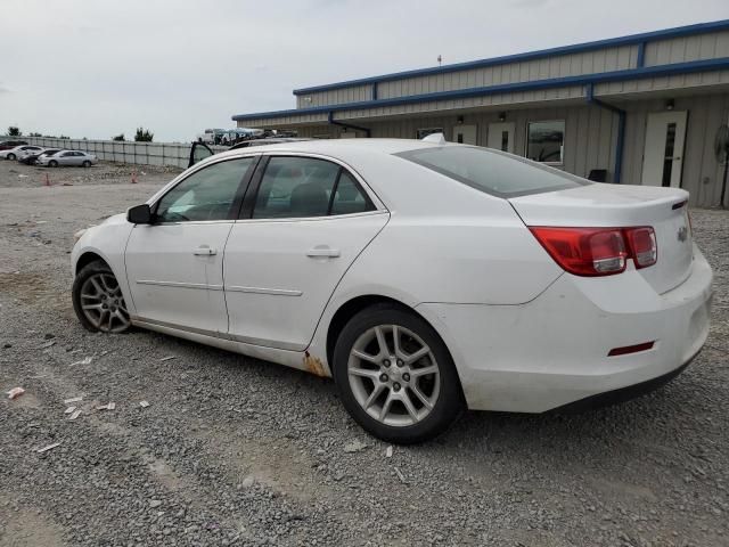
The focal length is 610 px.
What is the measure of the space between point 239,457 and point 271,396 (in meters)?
0.75

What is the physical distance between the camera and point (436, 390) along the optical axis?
9.69 ft

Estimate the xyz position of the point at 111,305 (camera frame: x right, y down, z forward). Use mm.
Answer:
(-2057, 264, 4973)

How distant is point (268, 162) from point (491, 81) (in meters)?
17.3

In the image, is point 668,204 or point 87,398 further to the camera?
point 87,398

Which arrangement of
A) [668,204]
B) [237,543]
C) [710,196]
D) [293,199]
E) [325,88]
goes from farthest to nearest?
[325,88] > [710,196] > [293,199] > [668,204] > [237,543]

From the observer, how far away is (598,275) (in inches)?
101

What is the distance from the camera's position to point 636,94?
544 inches

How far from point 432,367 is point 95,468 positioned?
1.72m

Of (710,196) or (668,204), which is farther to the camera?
(710,196)

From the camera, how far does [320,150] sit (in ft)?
11.9

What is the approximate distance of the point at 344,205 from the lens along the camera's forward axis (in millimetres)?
3354

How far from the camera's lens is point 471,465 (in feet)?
9.77

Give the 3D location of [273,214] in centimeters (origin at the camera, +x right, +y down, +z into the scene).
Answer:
(-55, -35, 369)

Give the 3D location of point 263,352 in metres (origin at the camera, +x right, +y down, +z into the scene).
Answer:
(-0.62, 0.48, 3.74)

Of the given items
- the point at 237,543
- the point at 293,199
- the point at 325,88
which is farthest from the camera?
the point at 325,88

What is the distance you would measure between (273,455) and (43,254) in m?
7.71

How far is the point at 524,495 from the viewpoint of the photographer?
2.73 metres

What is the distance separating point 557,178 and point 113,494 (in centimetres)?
290

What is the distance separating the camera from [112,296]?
497 centimetres

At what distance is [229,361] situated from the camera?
442cm

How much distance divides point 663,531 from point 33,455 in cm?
298

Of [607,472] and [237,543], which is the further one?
[607,472]
